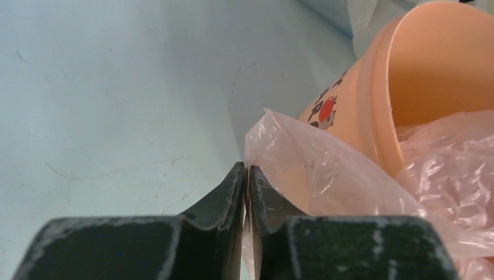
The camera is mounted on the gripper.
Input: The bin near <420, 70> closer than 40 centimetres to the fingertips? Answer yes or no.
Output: Yes.
